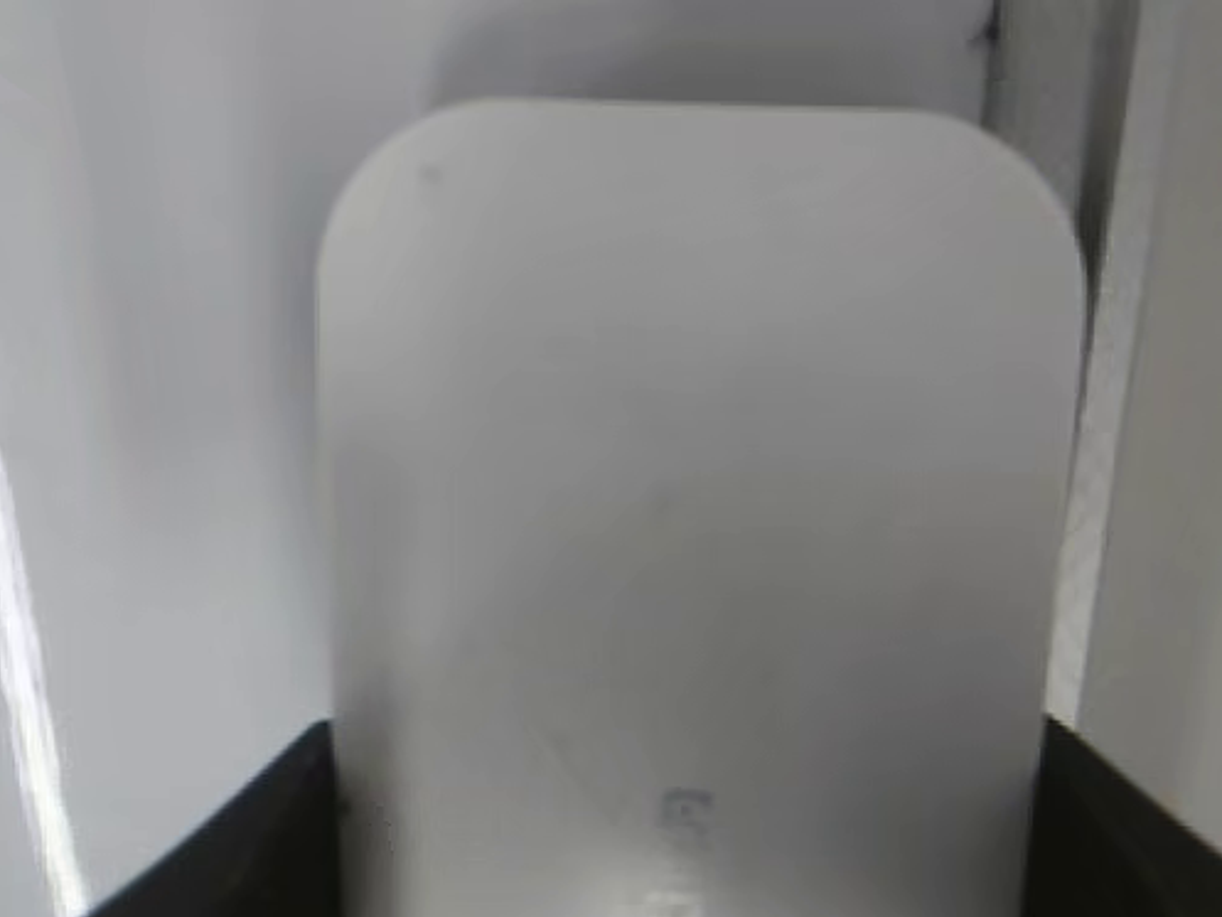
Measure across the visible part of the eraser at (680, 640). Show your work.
Real size ≈ 5.9 cm
Endpoints: (338, 640), (1046, 640)
Size in the image = 1046 - 338 = 708 px
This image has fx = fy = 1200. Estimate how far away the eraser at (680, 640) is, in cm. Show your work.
Distance from the camera = focal length × real size / size in the image = 1200 × 5.9 / 708 = 10.0 cm
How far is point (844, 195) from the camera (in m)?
0.093
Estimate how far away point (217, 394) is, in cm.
13.9
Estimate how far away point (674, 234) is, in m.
0.093
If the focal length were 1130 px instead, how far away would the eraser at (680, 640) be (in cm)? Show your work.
Distance from the camera = focal length × real size / size in the image = 1130 × 5.9 / 708 = 9.4 cm
